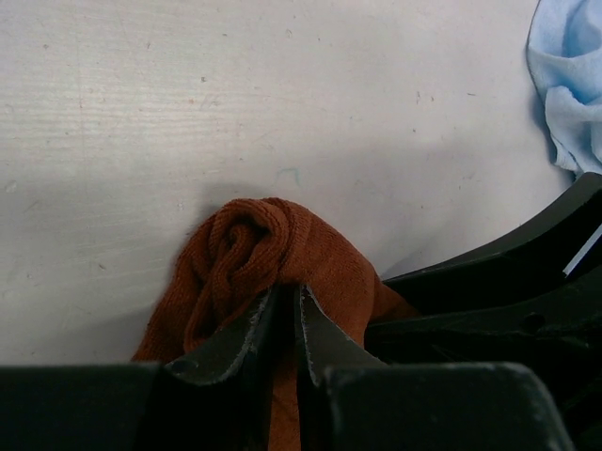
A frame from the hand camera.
aim check on the brown cloth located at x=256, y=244, tolerance 5 centimeters

yes

Along the gripper's pointing direction, how far is the fingertip plane from the brown cloth?

0.6 centimeters

What is the projected distance from the fingertips to the light blue towel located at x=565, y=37 along the approach direction?

25.5 centimeters

In the left-right direction, how far is the light blue towel from the fingers?

right by 23.7 centimeters

